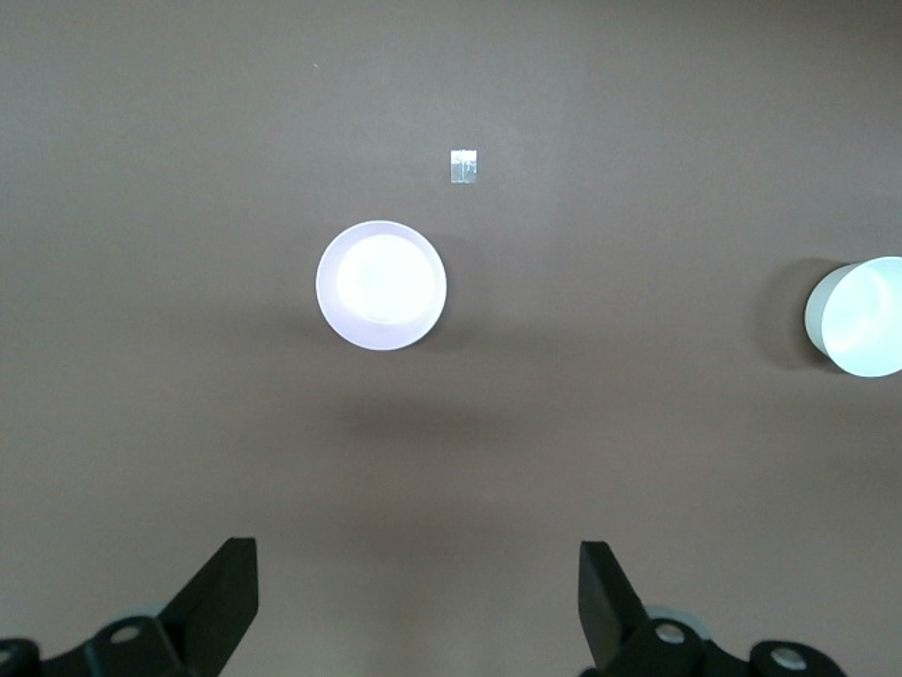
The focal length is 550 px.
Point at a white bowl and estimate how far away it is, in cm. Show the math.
Position in the image: (860, 318)
Opposite edges: (852, 264), (852, 374)
Apparent size = 374 - 264 = 110 px
Actual size ~ 11.1 cm
Distance from the camera = focal length * actual size / apparent size = 550 * 11.1 / 110 = 55.5 cm
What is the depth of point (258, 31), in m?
0.49
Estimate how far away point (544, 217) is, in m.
0.54
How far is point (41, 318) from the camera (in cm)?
54.4
